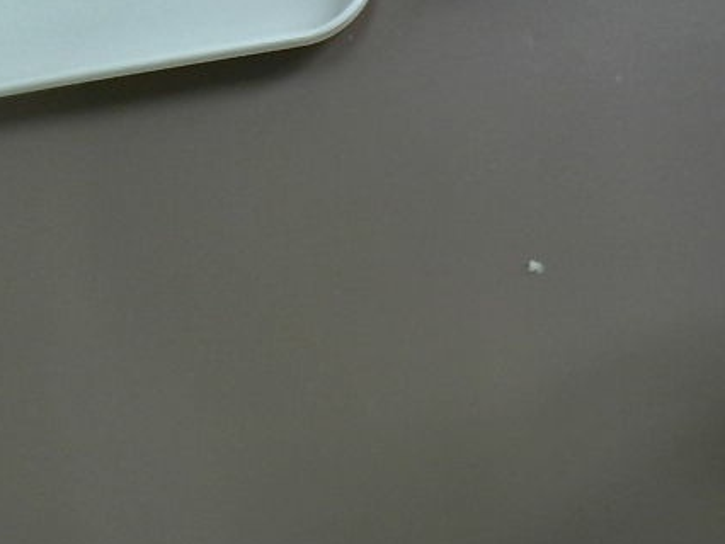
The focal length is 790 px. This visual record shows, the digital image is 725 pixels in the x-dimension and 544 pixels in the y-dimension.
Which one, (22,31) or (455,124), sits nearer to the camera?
(455,124)

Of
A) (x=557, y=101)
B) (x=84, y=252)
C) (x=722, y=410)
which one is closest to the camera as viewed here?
(x=722, y=410)

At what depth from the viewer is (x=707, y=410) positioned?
274mm

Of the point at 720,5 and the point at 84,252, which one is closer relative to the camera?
the point at 720,5

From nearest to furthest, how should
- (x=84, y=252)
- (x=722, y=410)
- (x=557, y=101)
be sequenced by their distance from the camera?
(x=722, y=410)
(x=557, y=101)
(x=84, y=252)

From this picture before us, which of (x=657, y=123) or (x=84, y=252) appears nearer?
(x=657, y=123)

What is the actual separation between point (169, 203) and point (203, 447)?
9.8 cm

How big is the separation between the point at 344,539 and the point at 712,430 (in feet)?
0.466

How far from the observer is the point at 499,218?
0.297 m

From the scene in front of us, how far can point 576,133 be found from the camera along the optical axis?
0.968ft

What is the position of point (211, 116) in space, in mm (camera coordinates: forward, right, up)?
(324, -59, 62)

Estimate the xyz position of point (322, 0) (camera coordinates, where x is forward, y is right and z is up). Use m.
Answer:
(0.317, -0.015, 0.106)

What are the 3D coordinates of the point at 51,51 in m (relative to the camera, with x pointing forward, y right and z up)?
(0.337, -0.126, 0.089)

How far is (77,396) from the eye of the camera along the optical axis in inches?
12.65

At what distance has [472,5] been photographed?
0.308m

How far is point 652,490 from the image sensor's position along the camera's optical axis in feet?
0.901

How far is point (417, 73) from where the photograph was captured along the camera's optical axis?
30.9 centimetres

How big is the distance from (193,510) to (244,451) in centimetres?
3.1

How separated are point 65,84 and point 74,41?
0.80 inches

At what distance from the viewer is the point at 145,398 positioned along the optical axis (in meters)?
0.316

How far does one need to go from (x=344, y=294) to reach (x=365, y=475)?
0.227 ft

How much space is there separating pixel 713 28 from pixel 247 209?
19.0 centimetres

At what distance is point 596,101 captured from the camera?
0.295m
